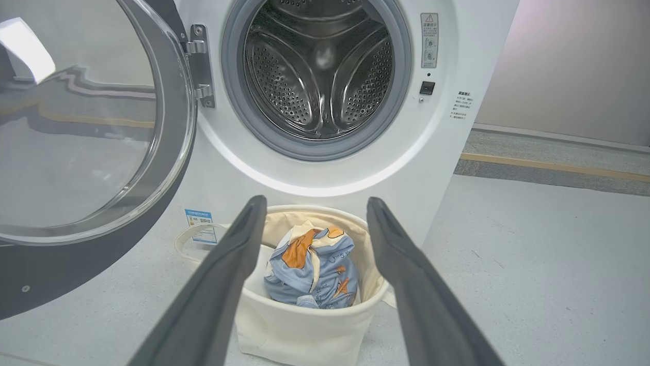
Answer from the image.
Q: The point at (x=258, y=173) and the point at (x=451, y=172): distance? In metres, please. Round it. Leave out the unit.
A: 0.41
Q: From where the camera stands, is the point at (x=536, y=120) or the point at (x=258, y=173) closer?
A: point at (x=258, y=173)
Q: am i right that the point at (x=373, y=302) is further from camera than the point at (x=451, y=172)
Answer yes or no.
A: No.
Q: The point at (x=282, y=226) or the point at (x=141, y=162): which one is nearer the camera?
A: point at (x=141, y=162)
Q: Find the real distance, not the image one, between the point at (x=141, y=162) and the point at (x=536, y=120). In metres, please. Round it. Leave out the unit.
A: 1.75
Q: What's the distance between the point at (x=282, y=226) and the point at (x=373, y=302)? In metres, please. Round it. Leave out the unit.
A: 0.28
